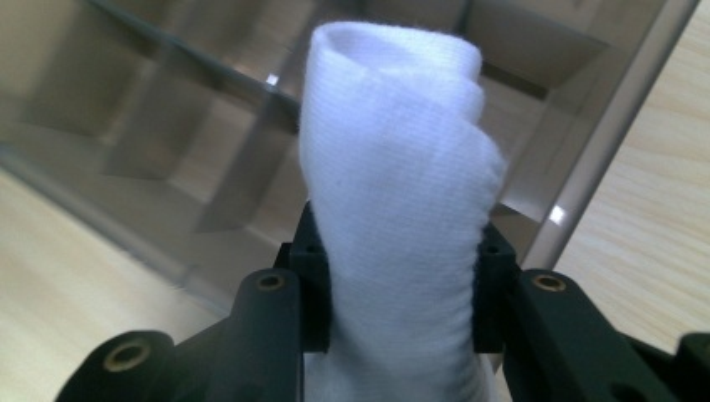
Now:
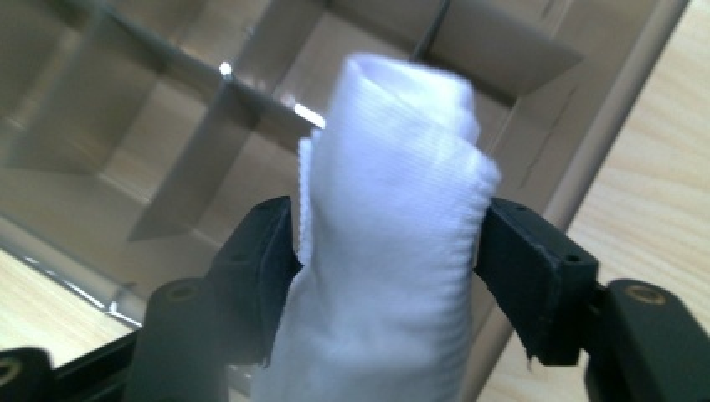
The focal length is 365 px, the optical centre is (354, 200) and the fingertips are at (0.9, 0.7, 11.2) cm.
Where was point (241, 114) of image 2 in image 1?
[284, 121]
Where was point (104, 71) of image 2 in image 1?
[172, 91]
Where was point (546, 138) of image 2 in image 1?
[570, 125]
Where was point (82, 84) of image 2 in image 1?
[156, 103]
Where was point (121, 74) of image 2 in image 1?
[185, 93]
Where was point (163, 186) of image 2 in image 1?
[220, 188]
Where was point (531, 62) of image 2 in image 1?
[557, 54]
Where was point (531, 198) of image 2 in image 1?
[550, 183]
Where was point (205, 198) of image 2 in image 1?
[255, 197]
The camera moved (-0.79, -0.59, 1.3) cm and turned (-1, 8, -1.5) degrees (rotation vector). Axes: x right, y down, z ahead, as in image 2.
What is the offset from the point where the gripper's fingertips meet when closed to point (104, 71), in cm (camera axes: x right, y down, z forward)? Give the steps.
Match in image 1: (172, 91)
Lens distortion: small
Corrected for the turn = (172, 91) rotated by (1, -8, 1.5) degrees = (105, 68)
Parallax in y = 68 - 71 = -3 px, too small to triangulate
Depth: about 15.9 cm
Right of the camera = (x - centre x) * depth / focal length = (104 - 354) * 15.9 / 365 = -10.9 cm
Down from the camera = (y - centre y) * depth / focal length = (71 - 200) * 15.9 / 365 = -5.6 cm
Offset = (right, down, depth) - fingertips = (-10.9, -5.6, 15.9) - (0.9, 0.7, 11.2) = (-11.8, -6.3, 4.7) cm
Would closing now pinch that exact spot? no
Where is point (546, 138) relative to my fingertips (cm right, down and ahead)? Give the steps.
Match in image 1: (570, 125)
Lens distortion: small
Corrected for the turn = (570, 125) rotated by (1, -8, 1.5) degrees = (508, 128)
Parallax in x = 508 - 546 = -38 px
Pixels from centre = 508 - 354 = 154 px
Depth = (focal length * move right - pixels from centre * move ahead) / parallax = (365 * (-0.79) - 154 * 1.3) / (-38) = (-288.35 - 200.2) / (-38) = -488.55 / (-38) = 12.9 cm
Right of the camera = (x - centre x) * depth / focal length = (546 - 354) * 12.9 / 365 = 6.8 cm
Down from the camera = (y - centre y) * depth / focal length = (138 - 200) * 12.9 / 365 = -2.2 cm
Offset = (right, down, depth) - fingertips = (6.8, -2.2, 12.9) - (0.9, 0.7, 11.2) = (5.9, -2.9, 1.7) cm
Would closing now pinch that exact spot? no
